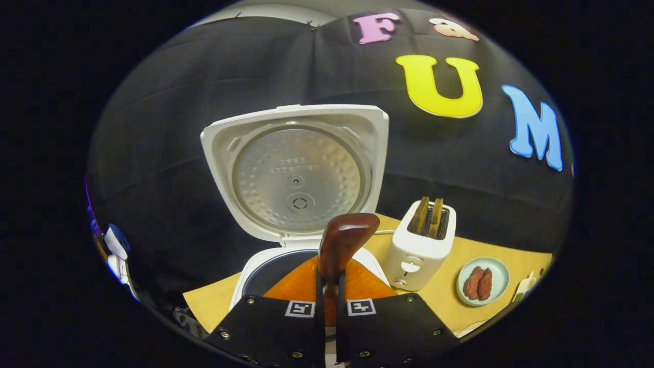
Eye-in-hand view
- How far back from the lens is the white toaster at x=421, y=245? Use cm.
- Roughly 24.1 centimeters.
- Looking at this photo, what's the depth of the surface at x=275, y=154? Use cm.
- Roughly 18.8 centimeters.
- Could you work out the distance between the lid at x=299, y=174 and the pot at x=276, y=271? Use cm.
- Roughly 19.2 centimeters.
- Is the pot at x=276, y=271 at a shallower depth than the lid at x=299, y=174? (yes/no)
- No.
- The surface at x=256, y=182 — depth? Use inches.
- Roughly 8.1 inches.
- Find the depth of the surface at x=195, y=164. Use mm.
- Roughly 691 millimeters.
